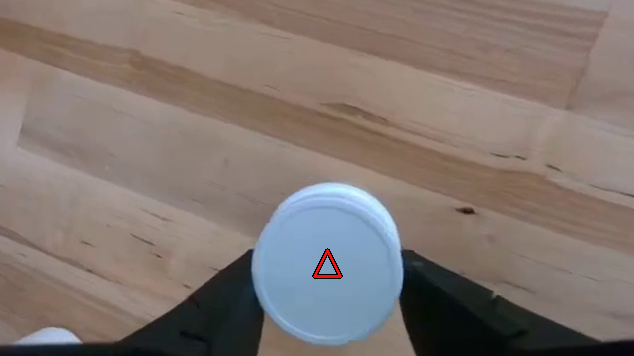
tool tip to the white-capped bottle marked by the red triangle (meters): 0.029
